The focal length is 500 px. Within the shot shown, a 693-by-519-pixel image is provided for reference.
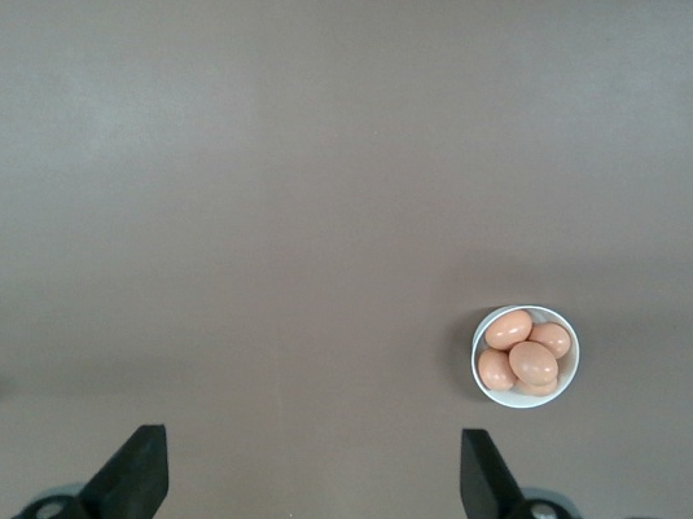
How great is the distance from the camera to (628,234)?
56.0 centimetres

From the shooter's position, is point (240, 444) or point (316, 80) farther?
point (240, 444)

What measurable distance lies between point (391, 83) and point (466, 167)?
0.400 feet

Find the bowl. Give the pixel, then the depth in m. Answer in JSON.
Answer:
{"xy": [562, 382], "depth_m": 0.547}

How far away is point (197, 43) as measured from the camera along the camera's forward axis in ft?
1.731

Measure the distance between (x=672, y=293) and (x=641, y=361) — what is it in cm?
8.8

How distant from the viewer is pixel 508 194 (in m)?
0.554

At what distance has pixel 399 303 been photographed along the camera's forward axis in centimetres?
57.8

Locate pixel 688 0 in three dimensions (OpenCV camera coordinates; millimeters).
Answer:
(358, -271, 515)

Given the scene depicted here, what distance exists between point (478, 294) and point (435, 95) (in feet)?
0.746

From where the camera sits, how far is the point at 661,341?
58.3 cm

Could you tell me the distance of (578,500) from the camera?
0.622m

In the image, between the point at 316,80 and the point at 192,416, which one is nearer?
the point at 316,80

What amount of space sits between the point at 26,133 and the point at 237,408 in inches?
15.35

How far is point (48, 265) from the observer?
574 millimetres

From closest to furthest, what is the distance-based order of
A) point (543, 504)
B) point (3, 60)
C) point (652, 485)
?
1. point (543, 504)
2. point (3, 60)
3. point (652, 485)

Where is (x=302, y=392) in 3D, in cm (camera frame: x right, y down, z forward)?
(-5.2, 15.9, 60.0)

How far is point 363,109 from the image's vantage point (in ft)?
1.766
